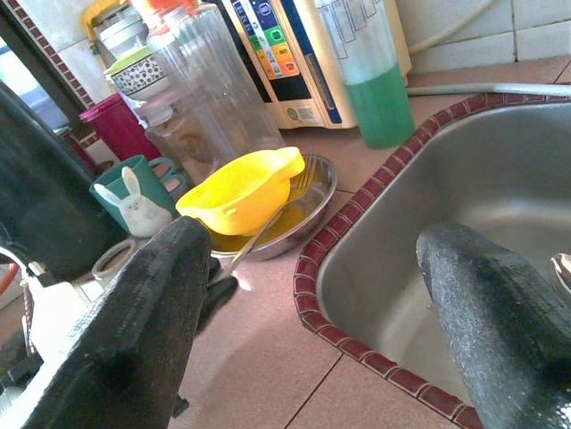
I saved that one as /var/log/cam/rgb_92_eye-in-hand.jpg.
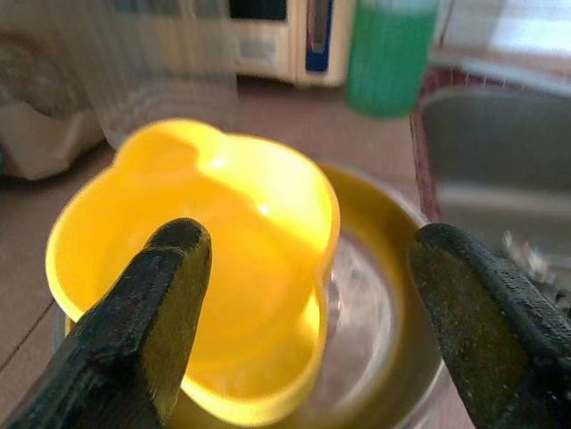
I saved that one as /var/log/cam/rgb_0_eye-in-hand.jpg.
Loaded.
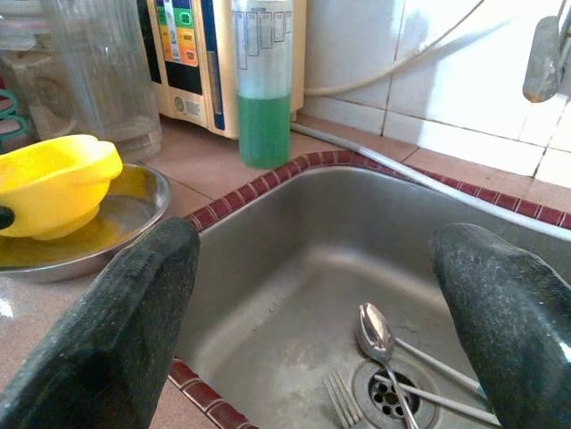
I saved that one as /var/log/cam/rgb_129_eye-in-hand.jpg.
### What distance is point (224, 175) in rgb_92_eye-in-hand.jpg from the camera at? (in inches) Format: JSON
{"value_in": 16.0}

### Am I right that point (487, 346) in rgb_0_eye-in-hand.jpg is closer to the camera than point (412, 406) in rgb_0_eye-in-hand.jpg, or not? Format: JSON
{"value": true}

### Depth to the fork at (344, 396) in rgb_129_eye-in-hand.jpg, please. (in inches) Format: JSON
{"value_in": 14.1}

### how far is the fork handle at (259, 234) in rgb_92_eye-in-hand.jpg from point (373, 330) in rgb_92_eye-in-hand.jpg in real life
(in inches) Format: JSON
{"value_in": 6.5}

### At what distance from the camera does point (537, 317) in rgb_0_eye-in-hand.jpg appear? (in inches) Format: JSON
{"value_in": 2.4}

